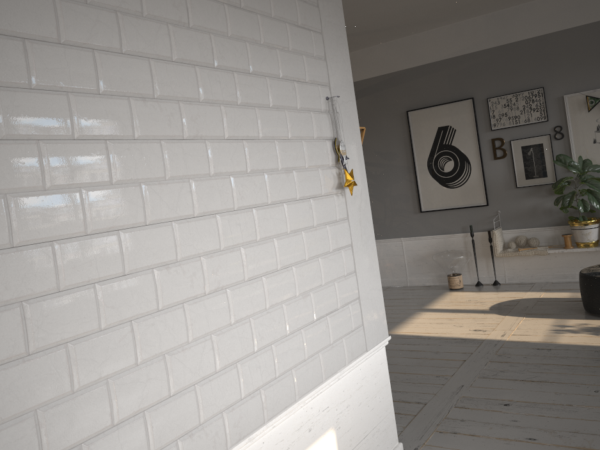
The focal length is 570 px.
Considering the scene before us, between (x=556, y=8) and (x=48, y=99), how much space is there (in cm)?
581

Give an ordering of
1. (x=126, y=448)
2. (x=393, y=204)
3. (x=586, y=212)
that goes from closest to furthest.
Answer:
(x=126, y=448)
(x=586, y=212)
(x=393, y=204)

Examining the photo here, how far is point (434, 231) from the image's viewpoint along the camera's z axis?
267 inches

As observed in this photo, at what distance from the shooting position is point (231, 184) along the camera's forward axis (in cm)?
189

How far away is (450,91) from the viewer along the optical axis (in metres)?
6.45

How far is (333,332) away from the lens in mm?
2337

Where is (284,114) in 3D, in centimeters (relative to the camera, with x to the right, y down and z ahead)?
(-6, -43, 217)

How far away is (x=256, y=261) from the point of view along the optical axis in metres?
1.96

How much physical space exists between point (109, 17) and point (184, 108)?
337 mm

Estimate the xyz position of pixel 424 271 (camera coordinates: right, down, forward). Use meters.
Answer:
(1.51, 0.57, 6.91)

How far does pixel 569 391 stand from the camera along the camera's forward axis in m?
3.29

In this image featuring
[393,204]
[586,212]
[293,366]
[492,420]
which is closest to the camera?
[293,366]

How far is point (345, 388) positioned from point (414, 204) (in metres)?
4.69

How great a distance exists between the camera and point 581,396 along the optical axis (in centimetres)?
320

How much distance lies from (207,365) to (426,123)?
5.46m

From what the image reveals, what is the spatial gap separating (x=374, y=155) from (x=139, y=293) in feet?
19.0

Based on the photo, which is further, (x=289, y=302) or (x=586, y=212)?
(x=586, y=212)

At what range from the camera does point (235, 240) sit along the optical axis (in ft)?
6.14

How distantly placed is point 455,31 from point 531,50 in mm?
886

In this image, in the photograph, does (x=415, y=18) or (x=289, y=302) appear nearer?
(x=289, y=302)

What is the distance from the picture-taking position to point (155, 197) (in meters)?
1.60

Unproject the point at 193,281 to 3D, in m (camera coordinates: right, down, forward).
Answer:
(-0.32, 0.17, 1.70)
